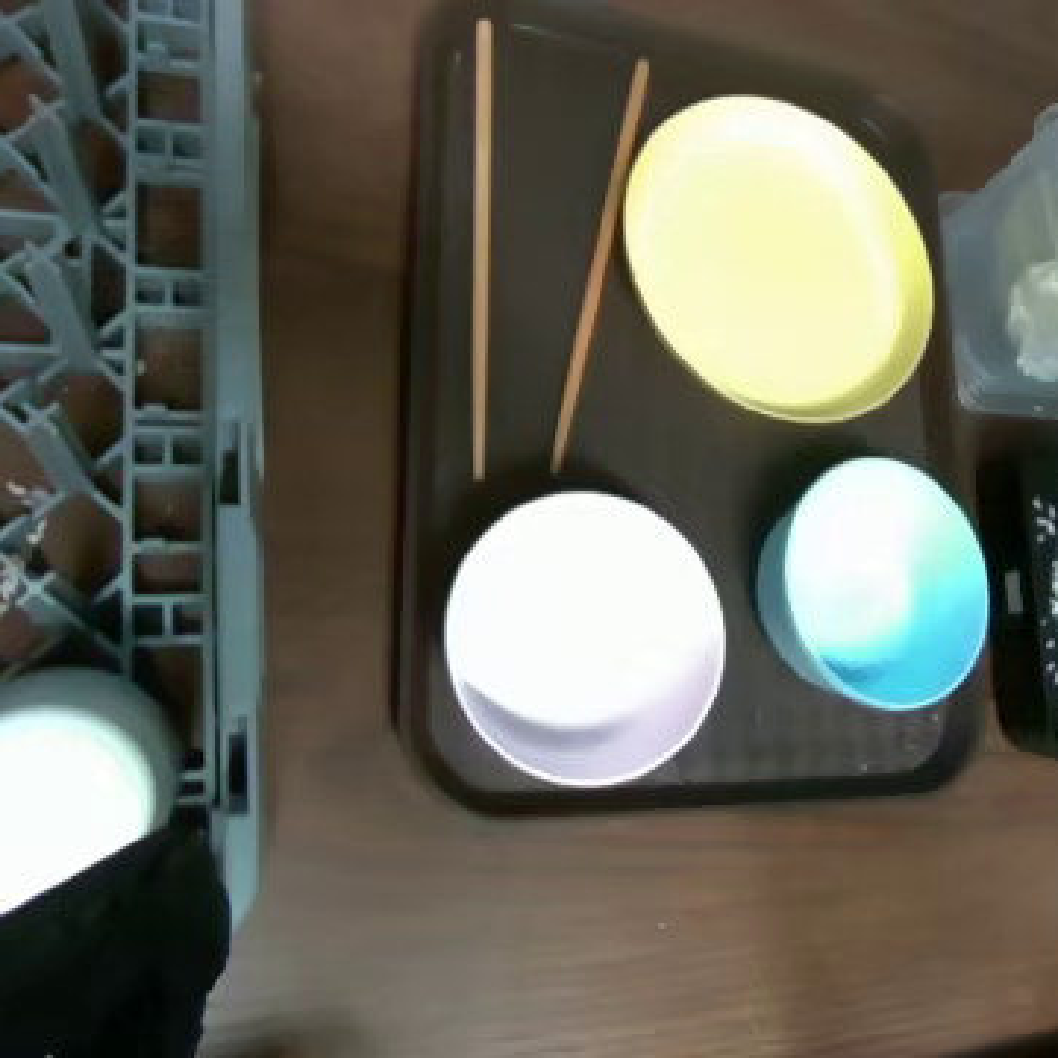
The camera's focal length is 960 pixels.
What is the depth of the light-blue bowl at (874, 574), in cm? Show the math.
True size ~ 11.5 cm
Opposite edges: (799, 671), (959, 511)
Apparent size = sqrt((959 - 799)**2 + (671 - 511)**2) = 226 px
Distance = focal length * true size / apparent size = 960 * 11.5 / 226 = 48.8 cm
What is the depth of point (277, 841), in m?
0.378
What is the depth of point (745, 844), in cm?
45.2
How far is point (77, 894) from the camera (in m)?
0.076
